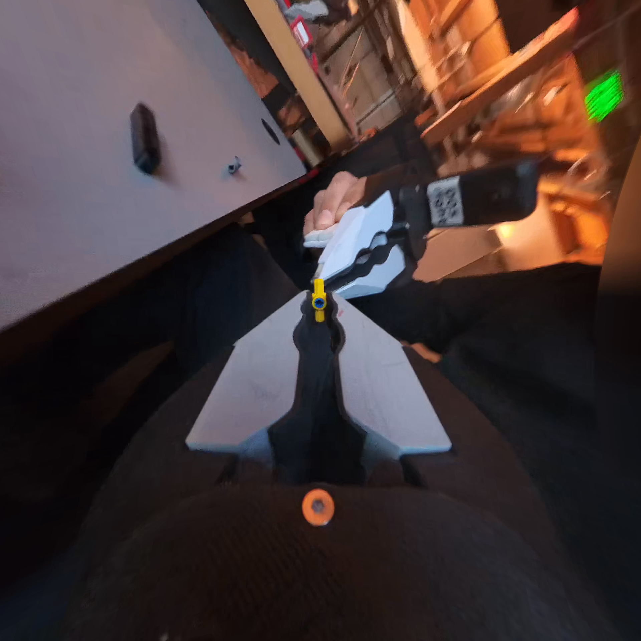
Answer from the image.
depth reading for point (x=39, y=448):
15.1 centimeters
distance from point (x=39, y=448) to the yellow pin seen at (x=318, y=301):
17.7 centimeters
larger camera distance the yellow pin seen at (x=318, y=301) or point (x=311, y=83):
point (x=311, y=83)
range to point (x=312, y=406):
29.2 centimeters
